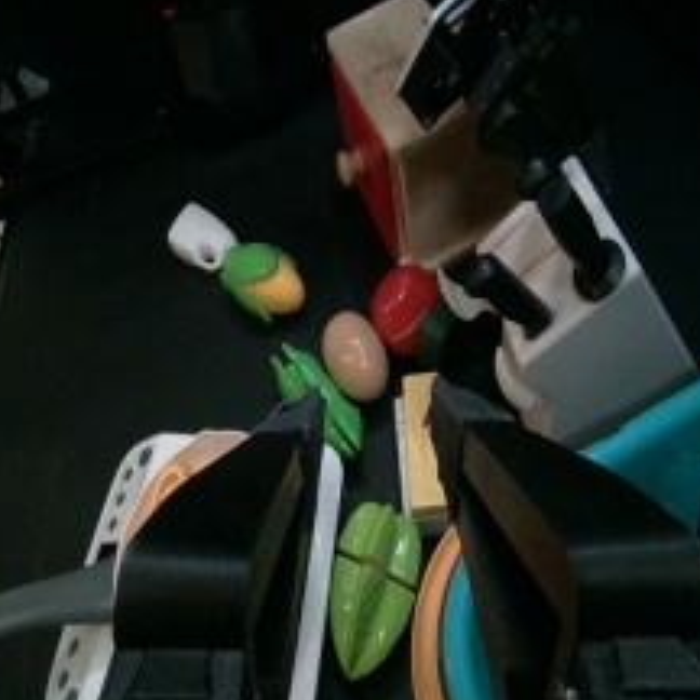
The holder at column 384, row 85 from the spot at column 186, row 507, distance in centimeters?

distance from the holder at column 384, row 85 to the spot at column 186, row 507 is roughly 33.6 cm

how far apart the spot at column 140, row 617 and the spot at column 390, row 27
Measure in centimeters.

A straight line from the spot at column 140, row 617 to the spot at column 390, row 27 would be 41.0 cm long.

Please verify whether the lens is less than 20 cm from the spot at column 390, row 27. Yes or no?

No.

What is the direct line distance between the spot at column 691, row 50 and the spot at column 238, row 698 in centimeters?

The spot at column 238, row 698 lies at a distance from the spot at column 691, row 50 of about 56.5 cm.

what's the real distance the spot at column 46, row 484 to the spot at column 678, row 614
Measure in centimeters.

The spot at column 678, row 614 lies at a distance from the spot at column 46, row 484 of about 40.8 cm.

